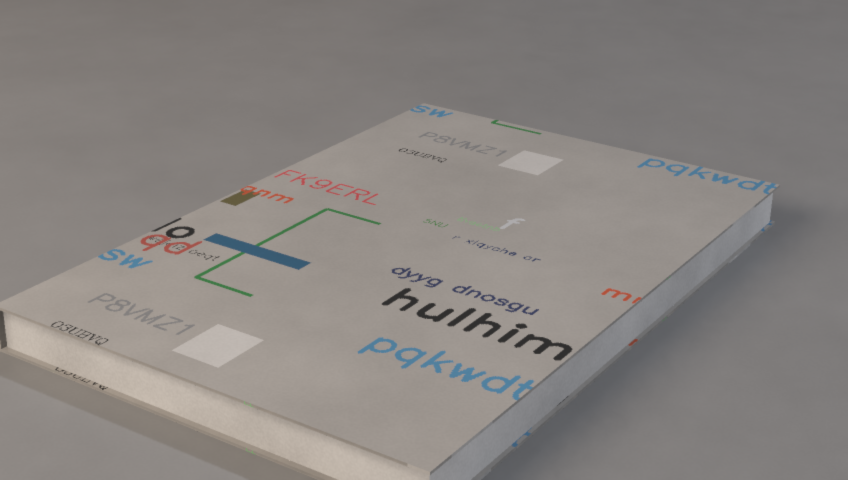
(1) Okay, the surface at (202,306) versus the surface at (206,23): which one's closer to the camera?
a: the surface at (206,23)
b: the surface at (202,306)
Solution: b
(2) Please give distance of the surface at (379,351) from the surface at (483,470).
a: 2.4 cm
b: 5.1 cm
c: 10.9 cm
Solution: b
(3) Not the pixel distance, the real one: how far is the surface at (343,413) from the surface at (351,321)?
a: 21.5 cm
b: 5.4 cm
c: 2.7 cm
d: 10.7 cm
Solution: b
(4) So how far away from us is the surface at (379,351) in this picture?
a: 24.6 cm
b: 72.1 cm
c: 42.1 cm
Solution: c
